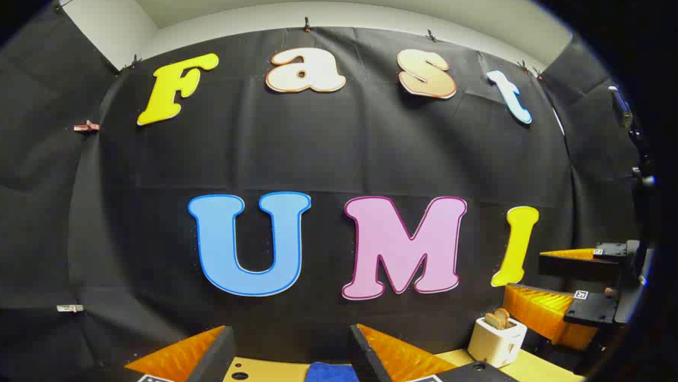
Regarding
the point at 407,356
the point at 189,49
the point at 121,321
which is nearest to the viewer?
the point at 407,356

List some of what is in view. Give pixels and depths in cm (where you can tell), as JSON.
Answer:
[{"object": "blue cloth", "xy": [333, 378], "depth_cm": 50.8}, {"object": "toaster", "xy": [496, 340]}]

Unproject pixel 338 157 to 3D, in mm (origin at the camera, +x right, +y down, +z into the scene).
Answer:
(0, -100, 630)

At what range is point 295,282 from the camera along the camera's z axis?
0.573m

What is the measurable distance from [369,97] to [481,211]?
50.1 cm

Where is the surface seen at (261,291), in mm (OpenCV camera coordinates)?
(-194, 297, 547)

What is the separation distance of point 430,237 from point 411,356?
1.877 feet

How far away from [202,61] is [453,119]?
34.80 inches

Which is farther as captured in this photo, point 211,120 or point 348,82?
point 348,82

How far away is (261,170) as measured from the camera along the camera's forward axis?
599 mm

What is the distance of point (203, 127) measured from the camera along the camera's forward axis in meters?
0.610

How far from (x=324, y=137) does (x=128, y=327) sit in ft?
3.056

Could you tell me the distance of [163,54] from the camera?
0.678 metres

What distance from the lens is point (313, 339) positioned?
0.588 meters

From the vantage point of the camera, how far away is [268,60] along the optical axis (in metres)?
0.678

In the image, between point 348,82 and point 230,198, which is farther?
point 348,82

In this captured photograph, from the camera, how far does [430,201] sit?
633 millimetres

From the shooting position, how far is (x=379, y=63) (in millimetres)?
703
